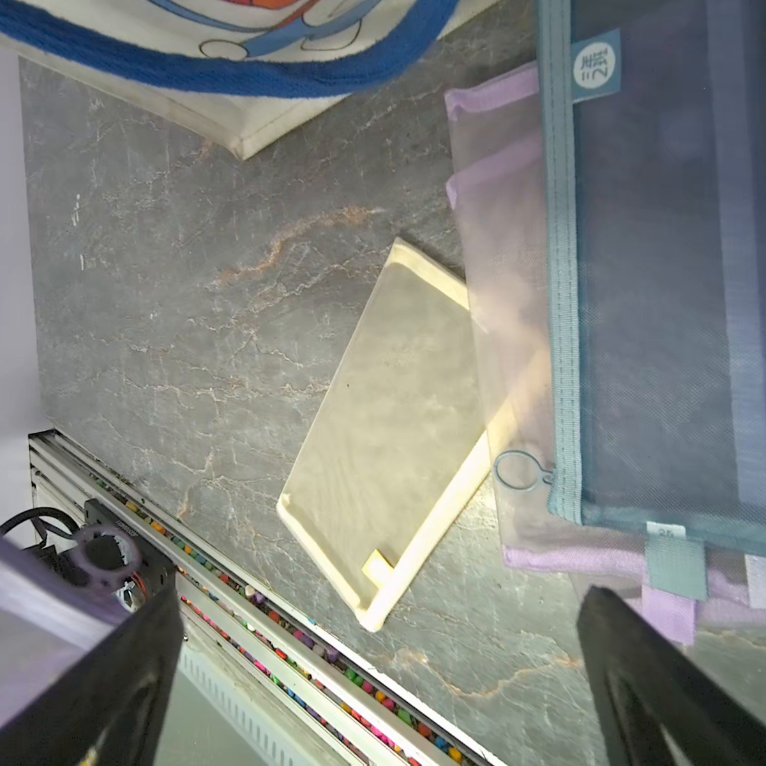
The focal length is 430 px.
**Compute the distance along the gripper's forward axis from the finger tips to the blue pouch at 758,299.**
10.1 cm.

**Determine the left-right offset of the cream pouch at 394,431 from the fingertips.**
0.9 cm to the right.

**What's the left-right separation from the fingertips to the blue pouch at 758,299?**
14.7 cm to the right.

**If we only count the gripper's forward direction, how far is the cream pouch at 394,431 from the fingertips?**
16.8 cm.

